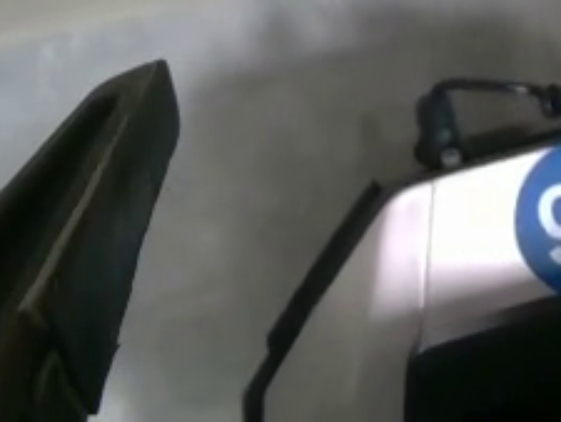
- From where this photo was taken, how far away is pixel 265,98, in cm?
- 71.1 cm.
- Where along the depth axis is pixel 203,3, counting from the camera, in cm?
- 70.2 cm.
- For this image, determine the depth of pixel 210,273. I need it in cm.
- 72.6 cm.
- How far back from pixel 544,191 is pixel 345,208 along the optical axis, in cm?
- 24.1 cm.
